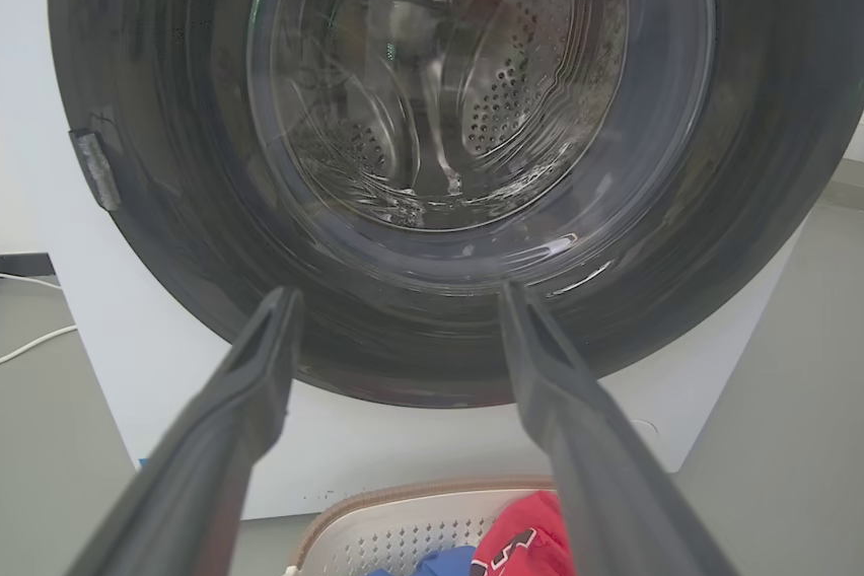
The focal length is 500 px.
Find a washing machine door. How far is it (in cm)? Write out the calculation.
Location: (184, 219)
Opposite edges: (79, 161), (838, 161)
Size in the image = 838 - 79 = 759 px
Real size: about 48.8 cm
Depth = focal length * real size / size in the image = 500 * 48.8 / 759 = 32.1 cm
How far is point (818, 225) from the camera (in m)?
1.293
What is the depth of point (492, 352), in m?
0.406
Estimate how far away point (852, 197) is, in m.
1.458
